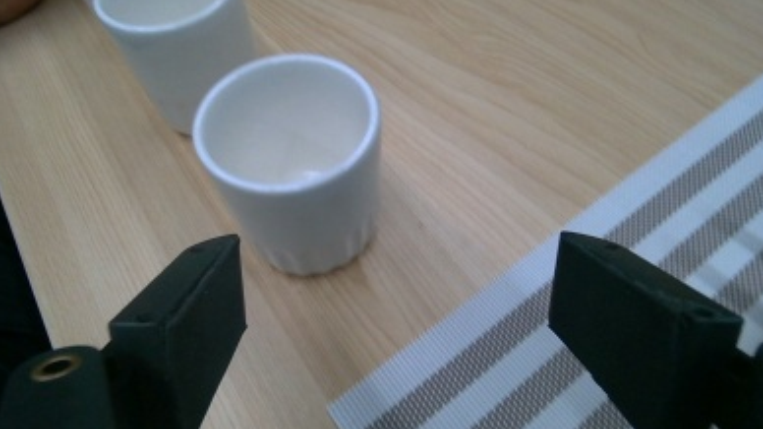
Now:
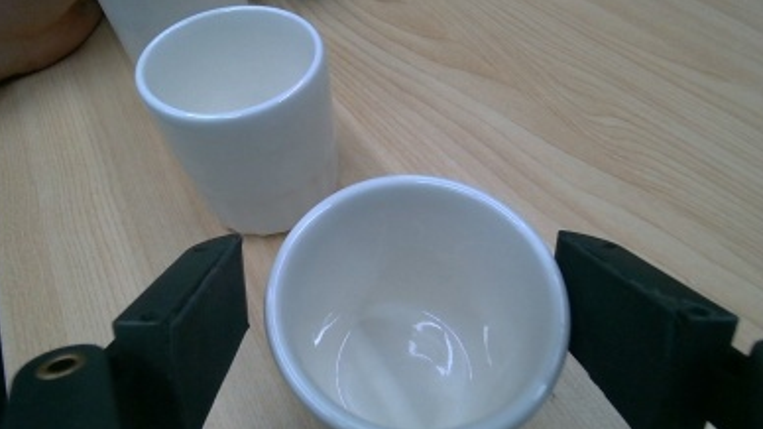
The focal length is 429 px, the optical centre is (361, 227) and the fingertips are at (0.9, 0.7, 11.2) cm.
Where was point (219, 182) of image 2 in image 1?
[166, 85]
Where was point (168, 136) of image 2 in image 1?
[124, 56]
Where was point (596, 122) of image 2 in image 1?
[475, 40]
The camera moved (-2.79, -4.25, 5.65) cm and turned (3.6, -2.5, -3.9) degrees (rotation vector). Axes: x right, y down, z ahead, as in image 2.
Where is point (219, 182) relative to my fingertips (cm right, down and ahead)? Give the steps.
Same point in image 1: (166, 85)
Lens distortion: small
With the camera's turn undone = (166, 85) rotated by (-3.6, 2.5, 3.9) degrees = (200, 105)
Disparity in y = 105 − 182 = -77 px
Pixels from centre = 105 − 227 = -122 px
Depth = (focal length × move down − pixels from centre × move ahead) ÷ disparity = (429 × (-4.25) − (-122) × 5.65) ÷ (-77) = (-1823.25 − (-689.3)) ÷ (-77) = -1133.95 ÷ (-77) = 14.7 cm
Right of the camera = (x − centre x) × depth ÷ focal length = (219 − 361) × 14.7 ÷ 429 = -4.9 cm
Down from the camera = (y − centre y) × depth ÷ focal length = (182 − 227) × 14.7 ÷ 429 = -1.5 cm
Offset = (right, down, depth) − fingertips = (-4.9, -1.5, 14.7) − (0.9, 0.7, 11.2) = (-5.8, -2.2, 3.5) cm
If I closed now, would that point be between the fingertips? no
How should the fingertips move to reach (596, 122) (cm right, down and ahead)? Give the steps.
Same point in image 1: (475, 40)
Lens distortion: small
With the camera's turn undone = (475, 40) rotated by (-3.6, 2.5, 3.9) degrees = (504, 78)
Disparity in x = 504 − 596 = -92 px
Pixels from centre = 504 − 361 = 143 px
Depth = (focal length × move right − pixels from centre × move ahead) ÷ disparity = (429 × (-2.79) − 143 × 5.65) ÷ (-92) = (-1196.91 − 807.95) ÷ (-92) = -2004.86 ÷ (-92) = 21.8 cm
Right of the camera ≈ 12.1 cm
Down from the camera ≈ -5.4 cm
Offset = (right, down, depth) − fingertips = (12.1, -5.4, 21.8) − (0.9, 0.7, 11.2) = (11.2, -6.1, 10.6) cm
If I closed now, would that point be between the fingertips? no
